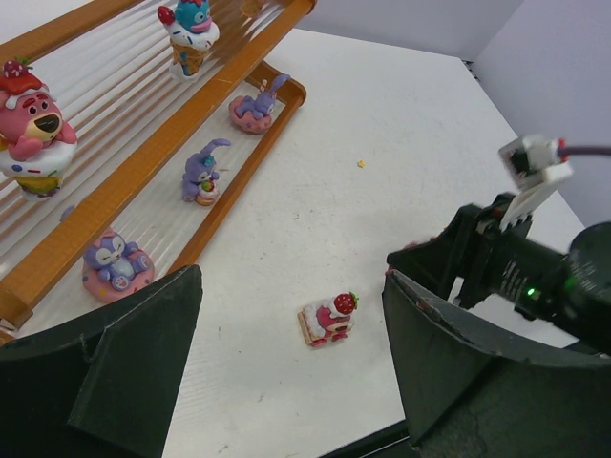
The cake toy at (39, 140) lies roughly 146 millimetres from the fingertips.
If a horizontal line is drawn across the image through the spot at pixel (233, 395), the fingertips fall above it.
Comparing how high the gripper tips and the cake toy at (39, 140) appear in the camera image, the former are lower.
